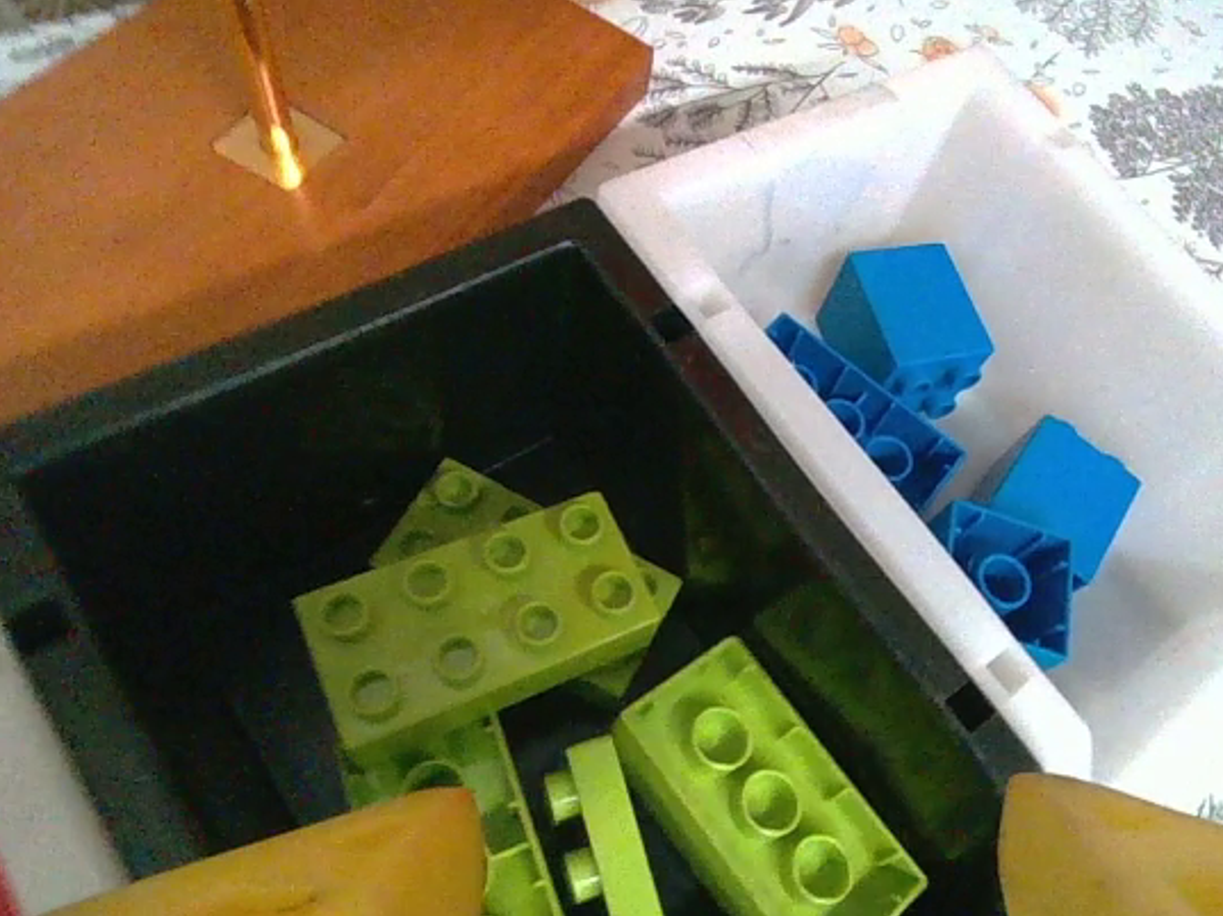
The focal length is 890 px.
The breadth of the green brick at (x=427, y=643) is about 0.03 m.
In the real world, the longest dimension of the green brick at (x=427, y=643) is about 0.06 m.
When the blue brick at (x=1019, y=563) and the blue lego at (x=896, y=313) are compared by camera distance, the farther is the blue lego.
To grasp the blue lego at (x=896, y=313), the gripper must open about 0.05 m.
The range from the camera to the lime green lego at (x=729, y=769) is 0.18 m.
